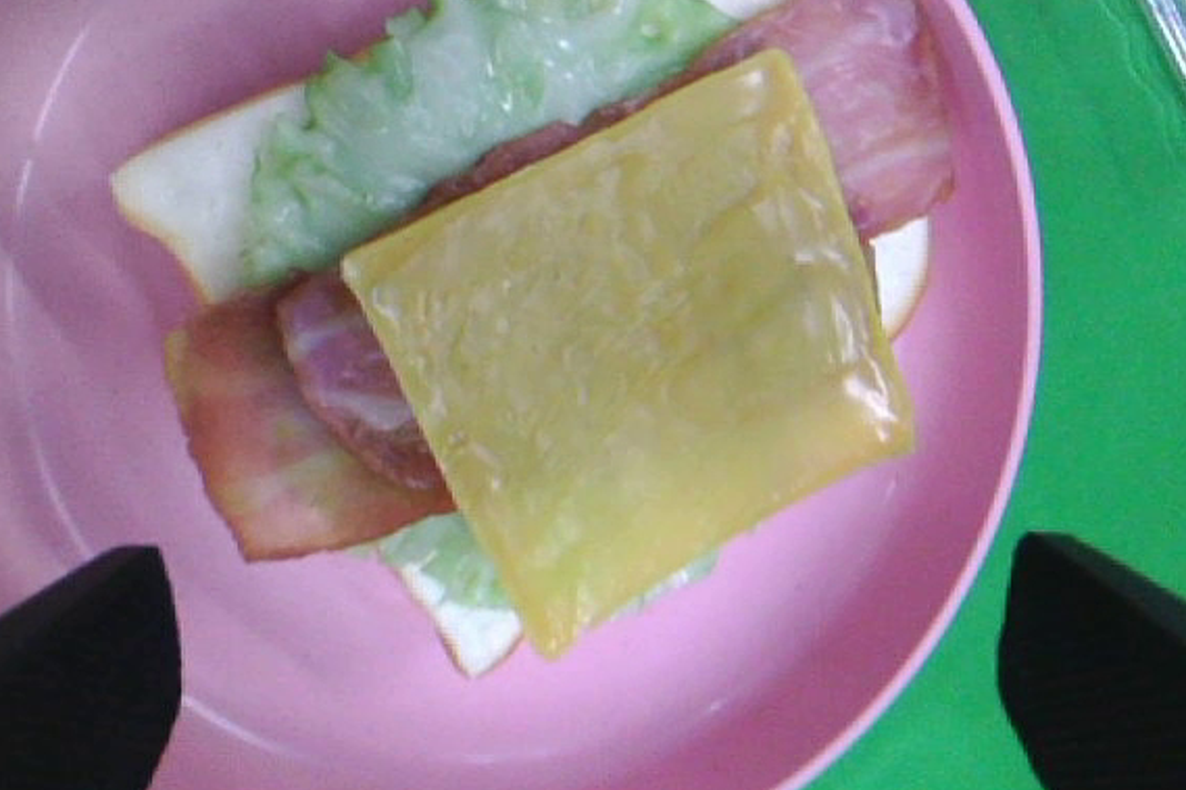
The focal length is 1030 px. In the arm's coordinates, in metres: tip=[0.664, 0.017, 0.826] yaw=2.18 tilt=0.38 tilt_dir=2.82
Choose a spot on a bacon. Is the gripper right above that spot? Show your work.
Bacon: pixel (290, 492)
Going straight down, the gripper lands at: (496, 501)
Gap right in the picture ≈ -0.030 m
Gap up in the picture ≈ 0.000 m
Picture right, in the arm's axes = (cos(yaw), sin(yaw)) = (cos(2.18), sin(2.18)) = (-0.572, 0.820)
Picture up, in the arm's axes = (-sin(yaw), cos(yaw)) = (-0.820, -0.572)
Move = gap right × picture right + gap up × picture up = -0.030 × (-0.572, 0.820) + 0.000 × (-0.820, -0.572) = (0.017, -0.025) m
New position = tip + move = (0.664, 0.017) + (0.017, -0.025) = (0.681, -0.008) m
Length of the move = √(0.017² + (-0.025)²) = 0.030 m
Lined up (within 0.02 m)? 0.030 ≥ 0.02, so no
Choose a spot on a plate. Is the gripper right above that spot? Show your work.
Plate: pixel (109, 13)
Going straight down, the gripper lands at: (496, 501)
Gap right in the picture ≈ -0.055 m
Gap up in the picture ≈ 0.076 m
Picture right, in the arm's axes = (cos(yaw), sin(yaw)) = (cos(2.18), sin(2.18)) = (-0.572, 0.820)
Picture up, in the arm's axes = (-sin(yaw), cos(yaw)) = (-0.820, -0.572)
Move = gap right × picture right + gap up × picture up = -0.055 × (-0.572, 0.820) + 0.076 × (-0.820, -0.572) = (-0.031, -0.089) m
New position = tip + move = (0.664, 0.017) + (-0.031, -0.089) = (0.633, -0.072) m
Length of the move = √((-0.031)² + (-0.089)²) = 0.094 m
Lined up (within 0.02 m)? 0.094 ≥ 0.02, so no
